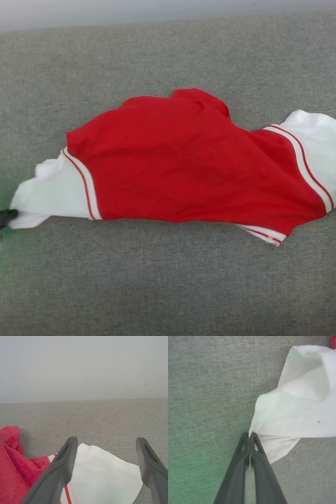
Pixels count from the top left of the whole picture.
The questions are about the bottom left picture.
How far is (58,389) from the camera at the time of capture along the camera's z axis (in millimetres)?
558

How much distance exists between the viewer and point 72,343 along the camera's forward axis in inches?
17.47

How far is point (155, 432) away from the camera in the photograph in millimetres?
269

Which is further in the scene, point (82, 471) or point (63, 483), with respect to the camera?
point (82, 471)

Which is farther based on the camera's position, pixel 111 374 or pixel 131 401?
pixel 111 374

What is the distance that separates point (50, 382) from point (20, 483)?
1.322ft

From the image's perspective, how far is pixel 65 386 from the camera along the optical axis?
54.4cm

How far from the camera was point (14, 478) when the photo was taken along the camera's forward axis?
20.0cm

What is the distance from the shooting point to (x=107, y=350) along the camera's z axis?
444 mm

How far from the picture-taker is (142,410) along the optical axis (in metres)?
0.328

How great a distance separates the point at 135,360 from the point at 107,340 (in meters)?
0.108

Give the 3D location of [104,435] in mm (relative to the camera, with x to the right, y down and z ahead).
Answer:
(39, 30, 281)

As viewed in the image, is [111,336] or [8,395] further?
[8,395]

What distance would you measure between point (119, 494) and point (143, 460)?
143mm

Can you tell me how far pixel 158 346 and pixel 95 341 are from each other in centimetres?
19.1

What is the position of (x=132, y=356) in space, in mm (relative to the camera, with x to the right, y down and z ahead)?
(153, -199, 444)

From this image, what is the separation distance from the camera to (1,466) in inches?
8.08
